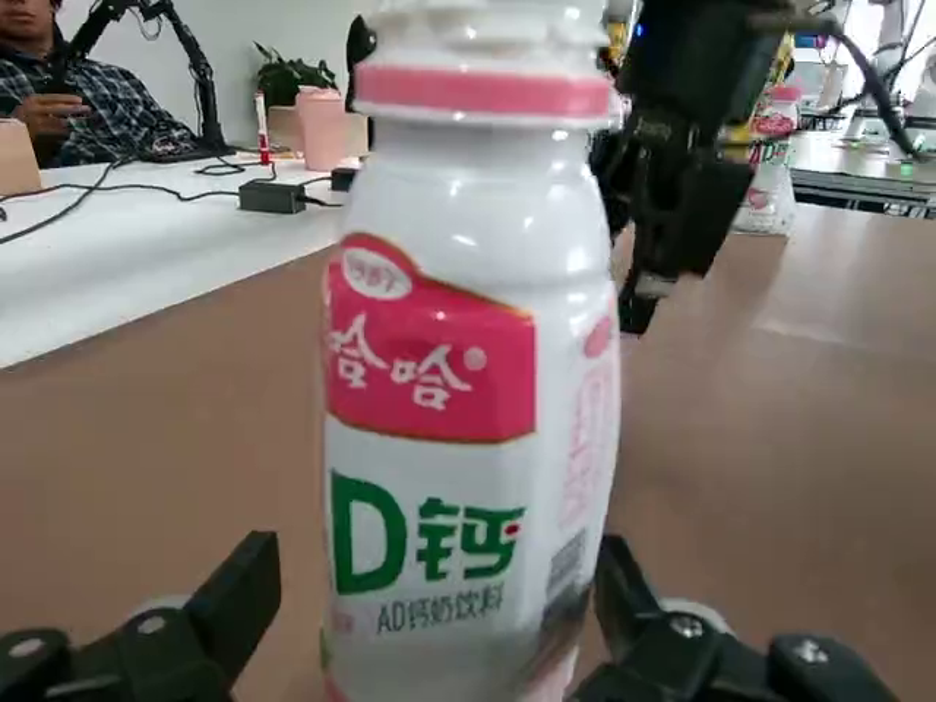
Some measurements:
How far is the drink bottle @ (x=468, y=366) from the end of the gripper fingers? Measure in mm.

89 millimeters

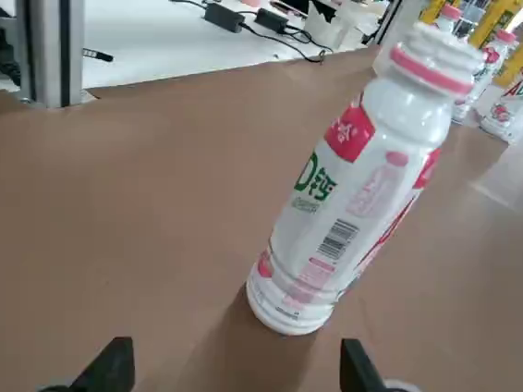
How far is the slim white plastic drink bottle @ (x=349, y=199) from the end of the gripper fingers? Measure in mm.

88 millimeters

